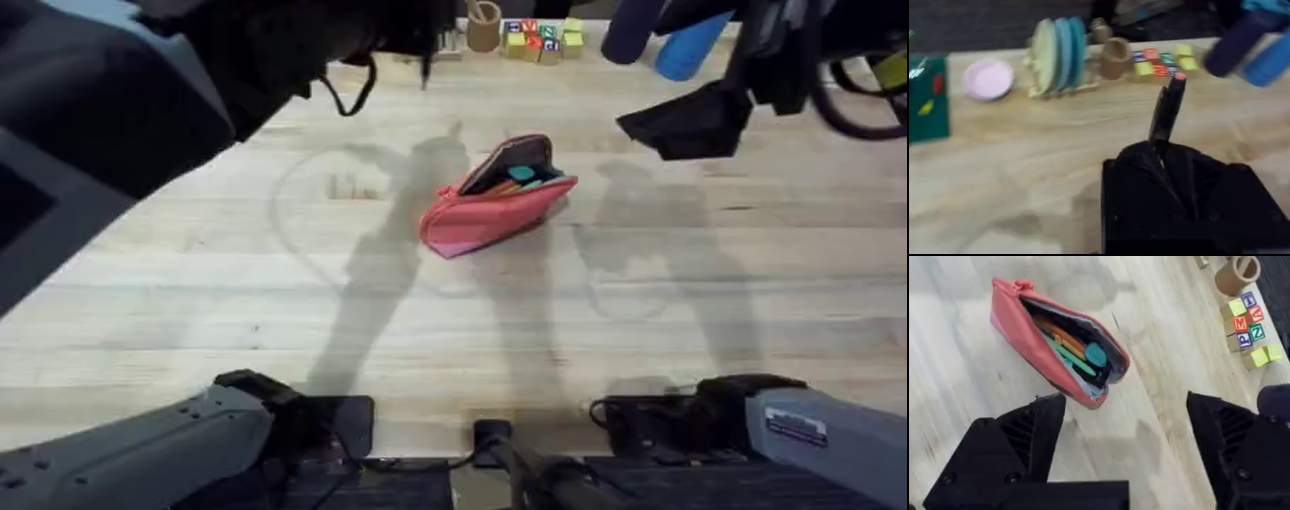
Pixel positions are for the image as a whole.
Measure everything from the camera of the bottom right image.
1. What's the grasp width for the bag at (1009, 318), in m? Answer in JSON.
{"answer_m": 0.100}
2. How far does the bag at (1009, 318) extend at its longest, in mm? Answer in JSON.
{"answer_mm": 220}
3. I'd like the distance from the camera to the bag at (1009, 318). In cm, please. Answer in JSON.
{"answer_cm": 36.3}
